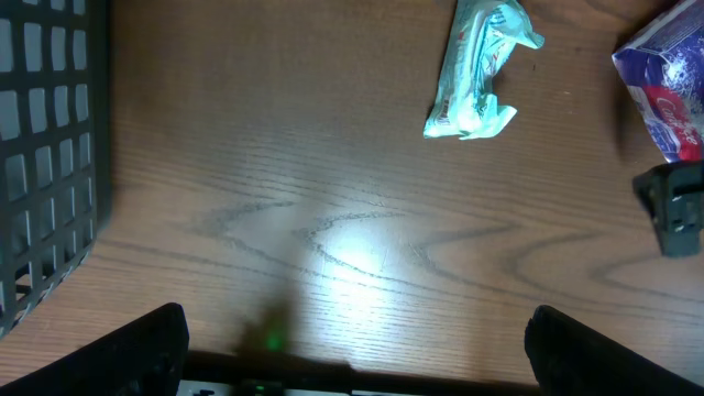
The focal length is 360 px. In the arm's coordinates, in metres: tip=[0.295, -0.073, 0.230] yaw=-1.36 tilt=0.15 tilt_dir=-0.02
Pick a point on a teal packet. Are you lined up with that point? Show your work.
Teal packet: at (492, 26)
Spot straight below the gripper: (345, 154)
Gap right in the picture ≈ 0.101 m
Gap up in the picture ≈ 0.101 m
Picture right, in the arm's axes = (cos(yaw), sin(yaw)) = (cos(-1.36), sin(-1.36)) = (0.209, -0.978)
Picture up, in the arm's axes = (-sin(yaw), cos(yaw)) = (0.978, 0.209)
Move = gap right · picture right + gap up · picture up = 0.101 · (0.209, -0.978) + 0.101 · (0.978, 0.209) = (0.120, -0.078) m
New position = tip + move = (0.295, -0.073) + (0.120, -0.078) = (0.415, -0.151) m
Distance to move = √(0.120² + (-0.078)²) = 0.143 m
Lined up (within 0.02 m)? 0.143 ≥ 0.02, so no
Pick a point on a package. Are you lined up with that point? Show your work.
Package: at (658, 62)
Spot straight below the gripper: (345, 154)
Gap right in the picture ≈ 0.227 m
Gap up in the picture ≈ 0.080 m
Picture right, in the arm's axes = (cos(yaw), sin(yaw)) = (cos(-1.36), sin(-1.36)) = (0.209, -0.978)
Picture up, in the arm's axes = (-sin(yaw), cos(yaw)) = (0.978, 0.209)
Move = gap right · picture right + gap up · picture up = 0.227 · (0.209, -0.978) + 0.080 · (0.978, 0.209) = (0.126, -0.205) m
New position = tip + move = (0.295, -0.073) + (0.126, -0.205) = (0.421, -0.278) m
Distance to move = √(0.126² + (-0.205)²) = 0.241 m
Lined up (within 0.02 m)? 0.241 ≥ 0.02, so no
